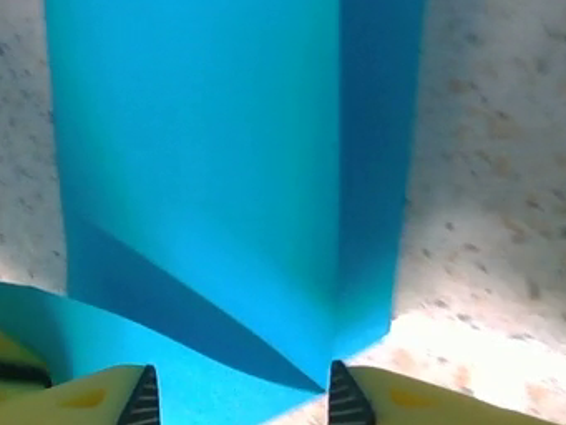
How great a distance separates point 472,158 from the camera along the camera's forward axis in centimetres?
11.0

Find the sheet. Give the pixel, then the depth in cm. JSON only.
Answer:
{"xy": [200, 50], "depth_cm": 13.1}

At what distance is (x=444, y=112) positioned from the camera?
0.111 m

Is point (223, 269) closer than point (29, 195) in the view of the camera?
Yes

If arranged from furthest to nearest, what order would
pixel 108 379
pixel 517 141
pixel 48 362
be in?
pixel 48 362 → pixel 517 141 → pixel 108 379

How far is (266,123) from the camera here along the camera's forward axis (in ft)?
0.416

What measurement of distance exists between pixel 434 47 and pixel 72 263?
11.7cm

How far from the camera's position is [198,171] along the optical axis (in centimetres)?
13.9

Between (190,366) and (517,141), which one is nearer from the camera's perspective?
(517,141)

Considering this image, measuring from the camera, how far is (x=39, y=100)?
17.6 centimetres

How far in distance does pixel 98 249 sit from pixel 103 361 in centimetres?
3.5

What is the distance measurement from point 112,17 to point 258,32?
4.1 cm

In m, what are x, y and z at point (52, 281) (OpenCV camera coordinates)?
(-0.069, 0.021, 0.193)

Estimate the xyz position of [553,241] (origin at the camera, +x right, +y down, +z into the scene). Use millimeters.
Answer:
(43, 4, 106)

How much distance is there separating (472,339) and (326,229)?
0.032 meters

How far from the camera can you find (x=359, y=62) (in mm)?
116

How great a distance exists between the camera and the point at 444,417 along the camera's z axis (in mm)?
76

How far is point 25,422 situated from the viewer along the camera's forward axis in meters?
0.072
